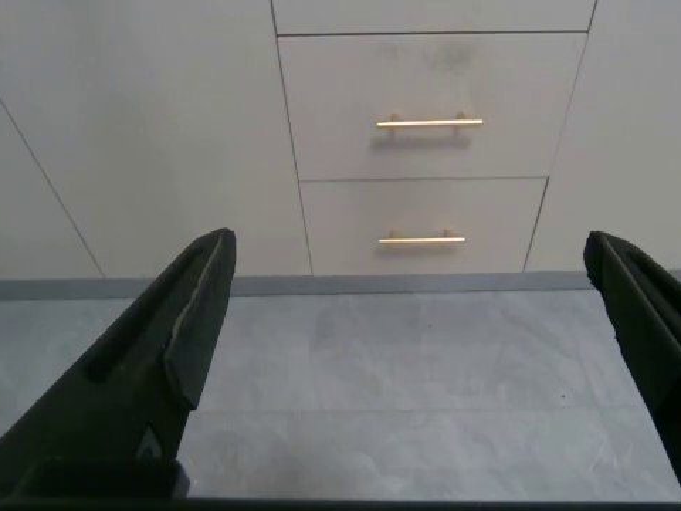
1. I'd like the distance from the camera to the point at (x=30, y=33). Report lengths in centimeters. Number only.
61.5
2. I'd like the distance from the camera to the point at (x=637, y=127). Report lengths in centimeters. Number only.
63.8
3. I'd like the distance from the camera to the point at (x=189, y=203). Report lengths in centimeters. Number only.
79.2
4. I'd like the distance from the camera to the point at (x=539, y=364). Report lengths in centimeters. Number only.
80.4
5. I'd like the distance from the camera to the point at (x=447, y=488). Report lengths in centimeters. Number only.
67.2
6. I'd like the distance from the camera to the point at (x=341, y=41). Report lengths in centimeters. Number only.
58.9
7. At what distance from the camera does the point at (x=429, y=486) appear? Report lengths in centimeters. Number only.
67.9
